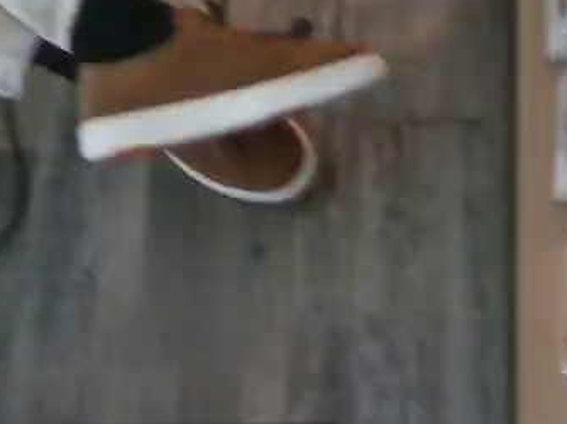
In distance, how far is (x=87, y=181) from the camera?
1171mm

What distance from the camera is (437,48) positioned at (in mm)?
1185

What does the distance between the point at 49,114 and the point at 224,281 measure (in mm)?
296

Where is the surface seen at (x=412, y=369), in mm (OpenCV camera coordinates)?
(134, 164, 1051)

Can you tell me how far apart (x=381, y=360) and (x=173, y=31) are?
394mm

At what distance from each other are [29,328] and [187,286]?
0.571ft

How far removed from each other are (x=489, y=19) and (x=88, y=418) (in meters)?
0.636

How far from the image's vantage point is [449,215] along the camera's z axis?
1.110m

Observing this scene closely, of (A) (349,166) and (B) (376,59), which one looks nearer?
(B) (376,59)

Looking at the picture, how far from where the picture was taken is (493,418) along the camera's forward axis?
40.40 inches

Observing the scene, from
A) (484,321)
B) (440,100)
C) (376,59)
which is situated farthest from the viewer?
(440,100)

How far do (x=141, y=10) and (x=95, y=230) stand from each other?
270 mm

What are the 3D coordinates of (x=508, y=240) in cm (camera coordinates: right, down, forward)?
(24.4, 3.1, 109.3)

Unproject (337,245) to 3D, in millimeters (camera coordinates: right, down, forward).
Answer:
(59, 37, 1109)

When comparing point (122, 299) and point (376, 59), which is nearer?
point (376, 59)

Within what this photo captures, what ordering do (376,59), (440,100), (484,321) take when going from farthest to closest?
(440,100) → (484,321) → (376,59)

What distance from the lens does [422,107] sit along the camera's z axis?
115.9 cm

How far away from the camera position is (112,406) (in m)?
1.070

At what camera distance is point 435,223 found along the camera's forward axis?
1107 mm

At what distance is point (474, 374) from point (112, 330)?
0.388 metres

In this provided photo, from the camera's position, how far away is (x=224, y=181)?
108.9cm

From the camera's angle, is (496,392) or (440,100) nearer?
(496,392)

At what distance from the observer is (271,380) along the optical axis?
106.2 cm
